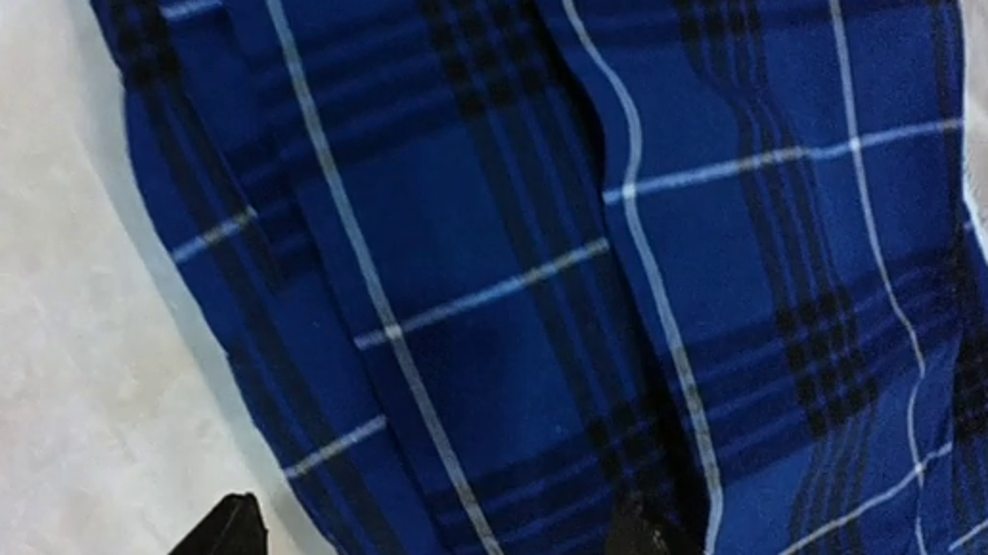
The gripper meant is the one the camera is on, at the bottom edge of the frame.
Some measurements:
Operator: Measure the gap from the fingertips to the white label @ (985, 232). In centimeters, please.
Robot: 22.5
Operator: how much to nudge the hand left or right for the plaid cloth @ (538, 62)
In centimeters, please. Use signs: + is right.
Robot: +2.7
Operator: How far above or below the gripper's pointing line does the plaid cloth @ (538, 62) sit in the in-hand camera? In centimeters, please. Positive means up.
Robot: +4.8
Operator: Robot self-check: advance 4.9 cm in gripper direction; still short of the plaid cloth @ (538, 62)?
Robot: Yes.
